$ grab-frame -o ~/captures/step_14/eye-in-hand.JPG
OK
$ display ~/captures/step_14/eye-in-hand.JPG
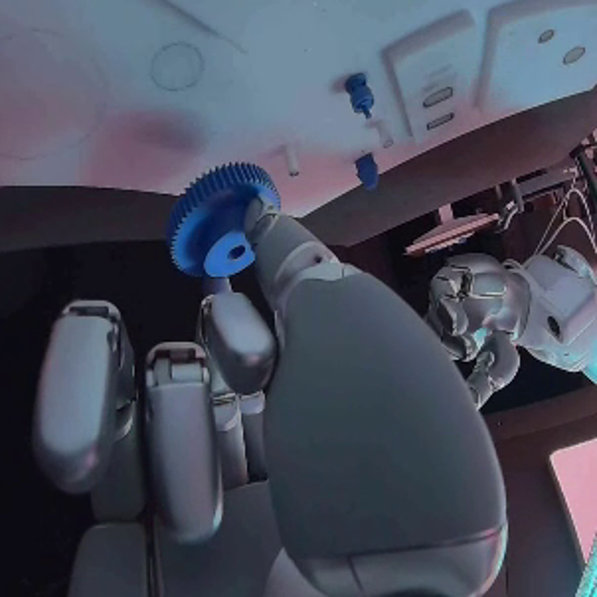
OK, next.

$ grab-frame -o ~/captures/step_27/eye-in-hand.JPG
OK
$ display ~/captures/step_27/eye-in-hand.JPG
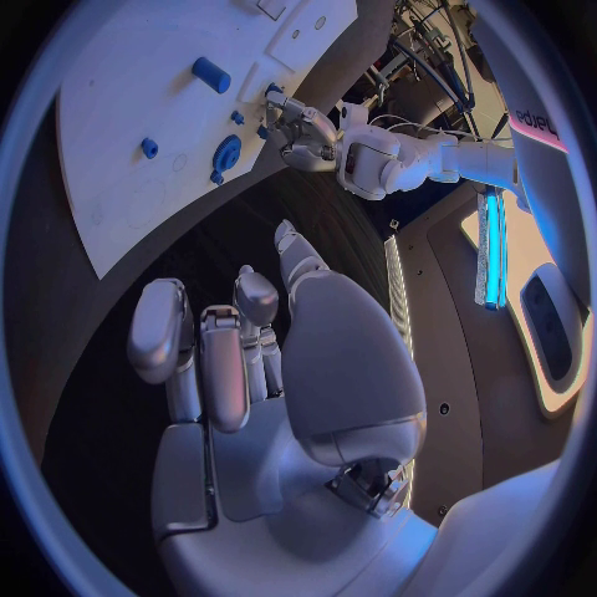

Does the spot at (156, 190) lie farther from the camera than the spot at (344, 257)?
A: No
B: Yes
A
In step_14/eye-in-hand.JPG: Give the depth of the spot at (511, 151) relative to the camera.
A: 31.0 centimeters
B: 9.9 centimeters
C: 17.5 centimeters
A
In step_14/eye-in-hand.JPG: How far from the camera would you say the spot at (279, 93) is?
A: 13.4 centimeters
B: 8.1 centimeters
A
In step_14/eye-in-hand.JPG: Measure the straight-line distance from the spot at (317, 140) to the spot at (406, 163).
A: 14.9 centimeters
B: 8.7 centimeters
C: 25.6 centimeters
A
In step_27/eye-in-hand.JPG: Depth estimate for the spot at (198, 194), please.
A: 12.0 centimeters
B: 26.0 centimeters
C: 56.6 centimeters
B
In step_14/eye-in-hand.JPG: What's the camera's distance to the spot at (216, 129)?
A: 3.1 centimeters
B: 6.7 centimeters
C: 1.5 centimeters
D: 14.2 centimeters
D
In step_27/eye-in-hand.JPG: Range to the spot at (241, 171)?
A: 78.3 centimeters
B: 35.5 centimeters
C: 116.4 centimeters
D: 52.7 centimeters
B
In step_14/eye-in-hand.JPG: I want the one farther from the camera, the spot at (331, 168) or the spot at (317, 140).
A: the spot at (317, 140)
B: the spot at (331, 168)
B
